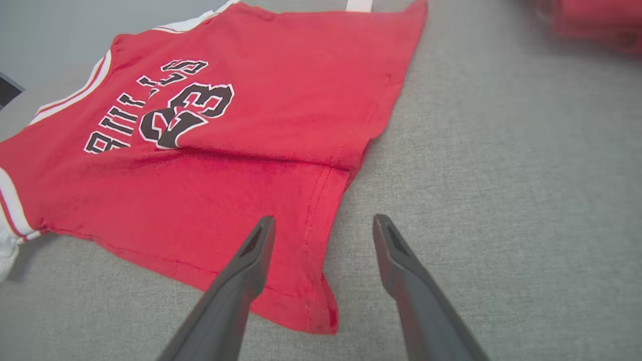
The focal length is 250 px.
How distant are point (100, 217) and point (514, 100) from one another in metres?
0.32

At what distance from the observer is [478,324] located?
11.5cm

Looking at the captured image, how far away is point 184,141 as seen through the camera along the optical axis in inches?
7.20

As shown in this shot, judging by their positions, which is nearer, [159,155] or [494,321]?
[494,321]

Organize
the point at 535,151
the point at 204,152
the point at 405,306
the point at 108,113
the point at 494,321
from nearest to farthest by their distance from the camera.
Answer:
the point at 405,306 < the point at 494,321 < the point at 535,151 < the point at 204,152 < the point at 108,113

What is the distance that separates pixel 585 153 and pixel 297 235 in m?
0.17

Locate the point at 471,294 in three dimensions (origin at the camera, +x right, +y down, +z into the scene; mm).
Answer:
(75, 56, 120)

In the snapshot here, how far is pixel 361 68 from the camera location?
0.20m

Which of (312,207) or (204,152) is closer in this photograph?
(312,207)

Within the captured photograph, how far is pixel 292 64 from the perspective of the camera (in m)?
0.22

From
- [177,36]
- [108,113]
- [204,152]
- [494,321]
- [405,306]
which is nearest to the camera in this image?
[405,306]

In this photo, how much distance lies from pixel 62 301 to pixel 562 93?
39.0cm

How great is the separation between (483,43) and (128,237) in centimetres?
30.9

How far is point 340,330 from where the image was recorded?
0.13 meters

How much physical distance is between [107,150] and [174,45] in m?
0.16

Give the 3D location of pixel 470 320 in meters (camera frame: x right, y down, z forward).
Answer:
(0.072, 0.067, 0.116)

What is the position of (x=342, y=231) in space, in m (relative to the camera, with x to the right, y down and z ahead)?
(0.014, 0.031, 0.148)

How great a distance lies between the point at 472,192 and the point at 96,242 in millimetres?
267

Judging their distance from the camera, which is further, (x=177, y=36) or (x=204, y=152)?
(x=177, y=36)

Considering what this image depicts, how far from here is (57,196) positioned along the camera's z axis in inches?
7.97

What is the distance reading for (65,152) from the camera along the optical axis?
228 mm

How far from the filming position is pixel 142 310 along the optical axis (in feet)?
0.54

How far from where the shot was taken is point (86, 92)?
0.28 m
